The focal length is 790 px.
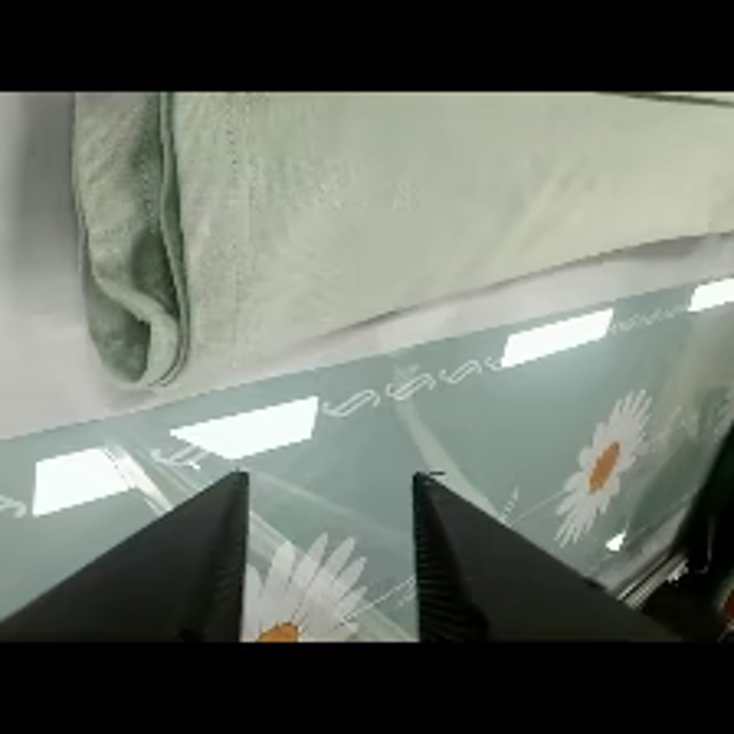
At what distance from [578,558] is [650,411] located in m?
0.12

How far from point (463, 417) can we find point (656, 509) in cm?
41.0

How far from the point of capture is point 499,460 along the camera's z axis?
1.312 feet

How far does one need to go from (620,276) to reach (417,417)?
0.540 feet

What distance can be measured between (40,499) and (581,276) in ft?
0.90

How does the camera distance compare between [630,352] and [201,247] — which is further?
[630,352]

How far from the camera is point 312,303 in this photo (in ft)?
0.81

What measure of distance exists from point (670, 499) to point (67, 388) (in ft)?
2.09

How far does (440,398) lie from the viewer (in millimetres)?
330

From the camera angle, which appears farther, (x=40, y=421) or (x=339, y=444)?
(x=339, y=444)

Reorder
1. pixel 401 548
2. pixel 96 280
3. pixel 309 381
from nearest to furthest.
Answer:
pixel 96 280 < pixel 309 381 < pixel 401 548

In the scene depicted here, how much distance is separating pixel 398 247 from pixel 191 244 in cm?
8.6

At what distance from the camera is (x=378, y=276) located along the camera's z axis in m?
0.27

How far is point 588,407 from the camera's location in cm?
46.2

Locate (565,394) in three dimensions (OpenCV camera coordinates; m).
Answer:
(0.121, 0.008, 0.427)

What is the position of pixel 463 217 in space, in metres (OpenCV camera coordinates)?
(0.044, -0.059, 0.288)

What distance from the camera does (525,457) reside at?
424 millimetres

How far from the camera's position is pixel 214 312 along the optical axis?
8.63 inches

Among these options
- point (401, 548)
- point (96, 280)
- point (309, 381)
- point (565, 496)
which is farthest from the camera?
point (565, 496)

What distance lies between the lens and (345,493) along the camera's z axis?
30.7 centimetres

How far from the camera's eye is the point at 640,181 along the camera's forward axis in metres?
0.38

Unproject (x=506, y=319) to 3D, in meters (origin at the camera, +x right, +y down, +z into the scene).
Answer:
(0.072, -0.026, 0.344)

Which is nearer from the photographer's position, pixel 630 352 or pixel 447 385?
pixel 447 385
